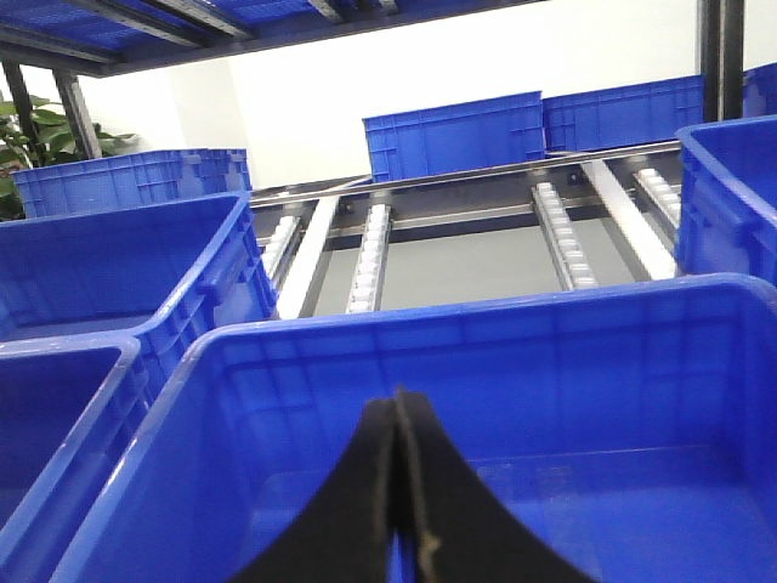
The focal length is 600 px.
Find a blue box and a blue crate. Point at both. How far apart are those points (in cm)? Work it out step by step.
Blue box: at (635, 114), depth ~ 176.7 cm
Blue crate: at (489, 132), depth ~ 146.3 cm
Offset across the image ~ 49.5 cm
Depth offset = 176.7 - 146.3 = 30.4 cm
Distance = sqrt(offset across the image**2 + depth offset**2) = sqrt(49.5**2 + 30.4**2) = 58.1 cm
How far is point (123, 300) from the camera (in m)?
0.875
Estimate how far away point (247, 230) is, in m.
0.746
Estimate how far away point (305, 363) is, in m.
0.491
